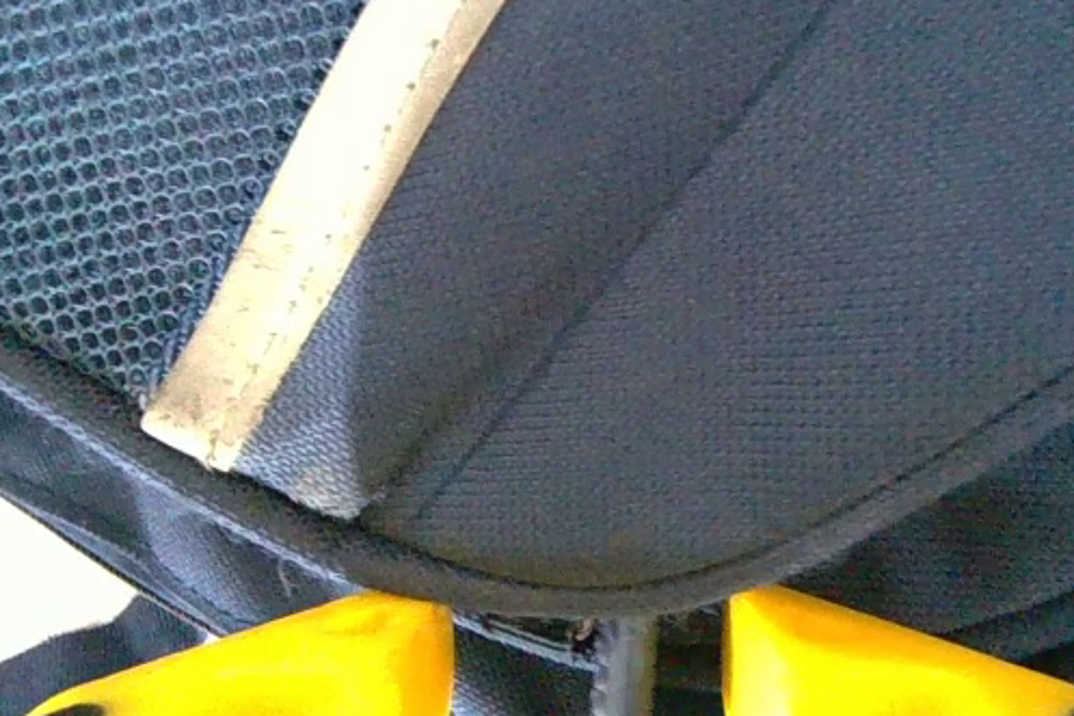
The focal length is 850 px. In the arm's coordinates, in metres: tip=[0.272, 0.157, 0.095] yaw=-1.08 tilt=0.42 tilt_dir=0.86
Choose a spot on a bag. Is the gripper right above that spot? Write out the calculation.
Bag: pixel (768, 193)
Going straight down, the gripper lands at: (588, 625)
Gap right in the image ≈ 0.019 m
Gap up in the image ≈ 0.046 m
Image right, in the arm's axes = (cos(yaw), sin(yaw)) = (cos(-1.08), sin(-1.08)) = (0.471, -0.882)
Image up, in the arm's axes = (-sin(yaw), cos(yaw)) = (0.882, 0.471)
Move = gap right × image right + gap up × image up = 0.019 × (0.471, -0.882) + 0.046 × (0.882, 0.471) = (0.050, 0.005) m
Goal = tip + move = (0.272, 0.157) + (0.050, 0.005) = (0.322, 0.162) m
Length of the move = √(0.050² + 0.005²) = 0.050 m
Lined up (within 0.02 m)? 0.050 ≥ 0.02, so no
